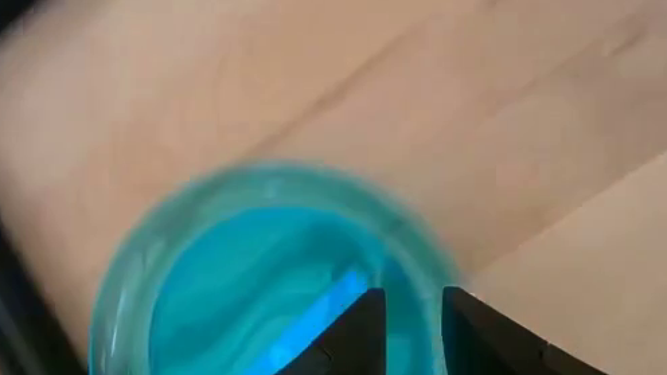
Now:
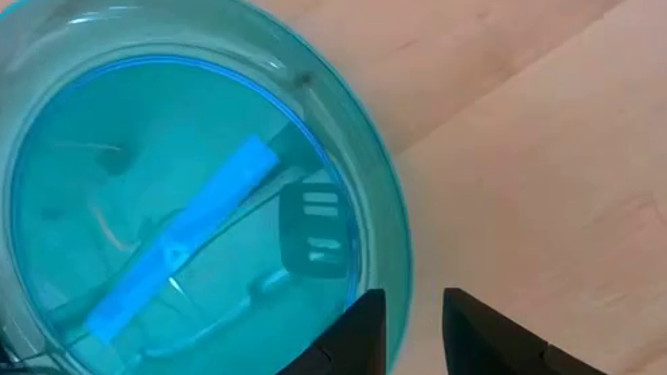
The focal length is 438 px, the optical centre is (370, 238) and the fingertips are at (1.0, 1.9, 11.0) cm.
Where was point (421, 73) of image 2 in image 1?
[483, 220]
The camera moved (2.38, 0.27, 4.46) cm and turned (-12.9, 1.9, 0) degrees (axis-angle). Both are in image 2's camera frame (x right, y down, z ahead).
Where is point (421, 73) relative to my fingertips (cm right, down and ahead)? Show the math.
In image 1: (483, 220)
Lens distortion: small
Corrected for the turn = (483, 220) rotated by (12.9, -1.9, 0) degrees = (471, 119)
Shift in x = 471 - 421 = 50 px
Pixels from centre = 471 - 370 = 101 px
Depth = (focal length × move right - pixels from centre × move ahead) / shift = (438 × 2.38 - 101 × 4.46) / 50 = (1042.44 - 450.46) / 50 = 591.98 / 50 = 11.8 cm
Right of the camera = (x - centre x) × depth / focal length = (421 - 370) × 11.8 / 438 = 1.4 cm
Down from the camera = (y - centre y) × depth / focal length = (73 - 238) × 11.8 / 438 = -4.4 cm
Offset = (right, down, depth) - fingertips = (1.4, -4.4, 11.8) - (1.0, 1.9, 11.0) = (0.4, -6.3, 0.8) cm
Between the fingers? no
